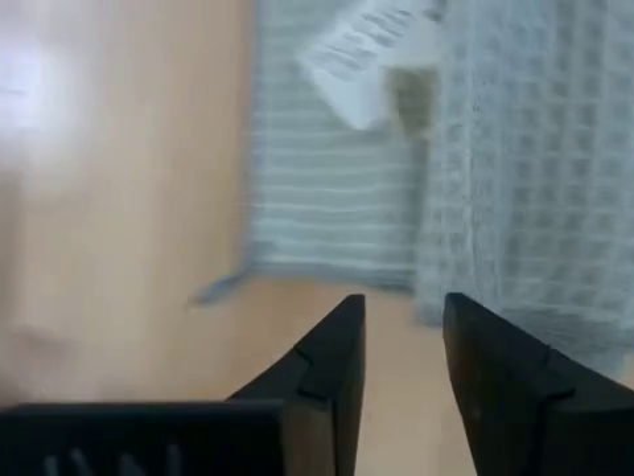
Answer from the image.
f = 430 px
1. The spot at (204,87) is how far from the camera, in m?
0.183
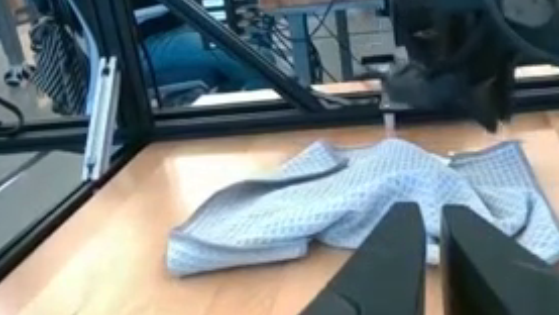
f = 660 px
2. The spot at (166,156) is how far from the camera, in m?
0.775
